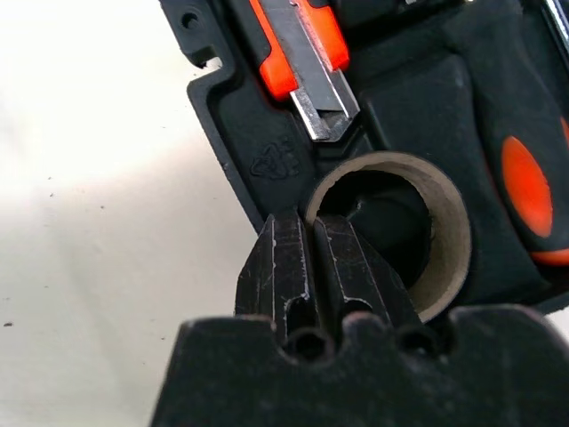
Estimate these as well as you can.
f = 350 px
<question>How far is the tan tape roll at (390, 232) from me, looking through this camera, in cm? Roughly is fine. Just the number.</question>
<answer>11</answer>
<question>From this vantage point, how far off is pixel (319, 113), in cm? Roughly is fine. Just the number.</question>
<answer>11</answer>
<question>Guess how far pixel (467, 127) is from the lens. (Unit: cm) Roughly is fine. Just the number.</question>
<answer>11</answer>
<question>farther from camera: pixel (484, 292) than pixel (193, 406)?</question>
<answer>yes</answer>
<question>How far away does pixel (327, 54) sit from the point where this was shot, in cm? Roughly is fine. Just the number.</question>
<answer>11</answer>
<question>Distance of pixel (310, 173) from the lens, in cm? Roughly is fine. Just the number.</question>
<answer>11</answer>
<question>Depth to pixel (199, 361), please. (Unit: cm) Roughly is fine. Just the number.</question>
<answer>5</answer>
